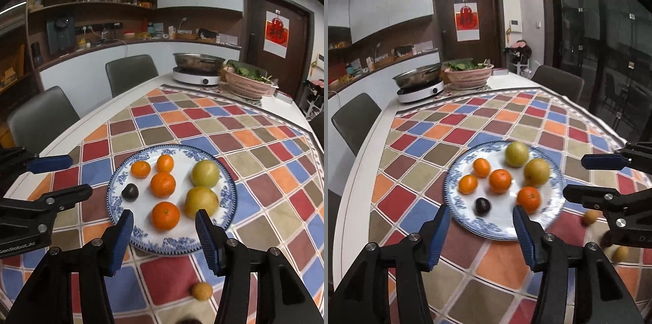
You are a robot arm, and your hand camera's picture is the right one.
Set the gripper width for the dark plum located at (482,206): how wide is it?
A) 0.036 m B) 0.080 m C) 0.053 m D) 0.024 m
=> D) 0.024 m
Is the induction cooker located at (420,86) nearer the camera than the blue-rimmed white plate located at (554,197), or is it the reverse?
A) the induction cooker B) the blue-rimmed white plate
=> B) the blue-rimmed white plate
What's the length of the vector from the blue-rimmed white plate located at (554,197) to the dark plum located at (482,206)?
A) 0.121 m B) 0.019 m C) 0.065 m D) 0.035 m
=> A) 0.121 m
